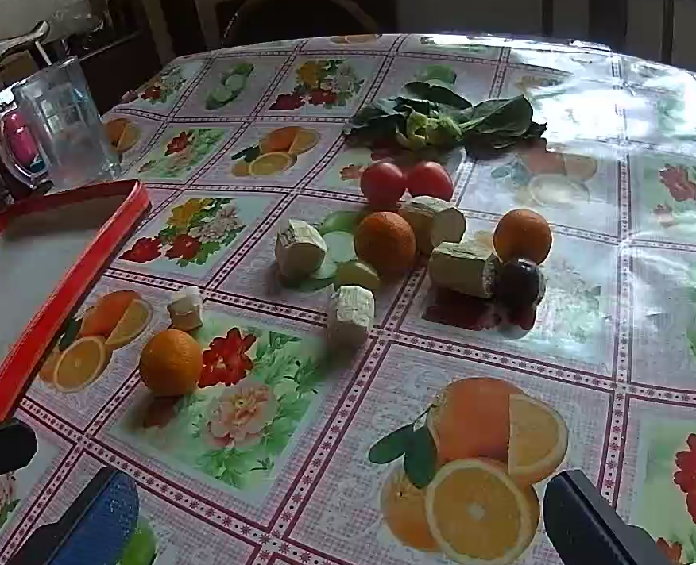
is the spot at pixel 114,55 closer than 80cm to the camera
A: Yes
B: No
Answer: B
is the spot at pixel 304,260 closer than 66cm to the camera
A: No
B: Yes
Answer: B
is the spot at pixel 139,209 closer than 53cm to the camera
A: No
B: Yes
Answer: B
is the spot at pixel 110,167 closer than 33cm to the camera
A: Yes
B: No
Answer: B
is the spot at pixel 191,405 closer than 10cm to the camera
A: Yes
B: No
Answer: B
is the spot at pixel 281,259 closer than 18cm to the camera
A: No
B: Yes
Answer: A
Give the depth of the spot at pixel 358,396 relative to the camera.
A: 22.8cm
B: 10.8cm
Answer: A
